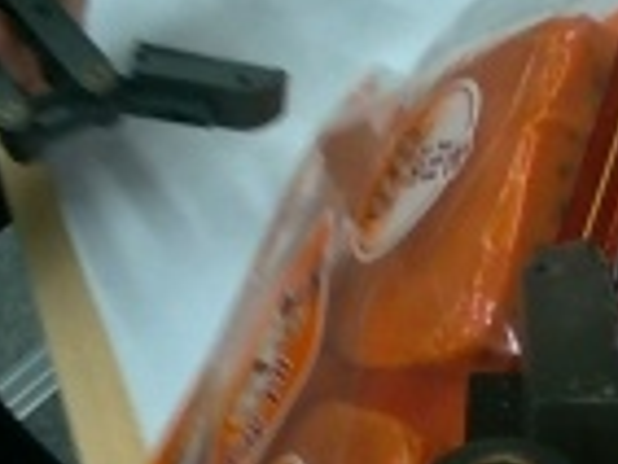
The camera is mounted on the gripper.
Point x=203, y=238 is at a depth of 0.32 metres.
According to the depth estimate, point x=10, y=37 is 0.27 metres from the camera.
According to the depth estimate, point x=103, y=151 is 0.37 metres from the camera.
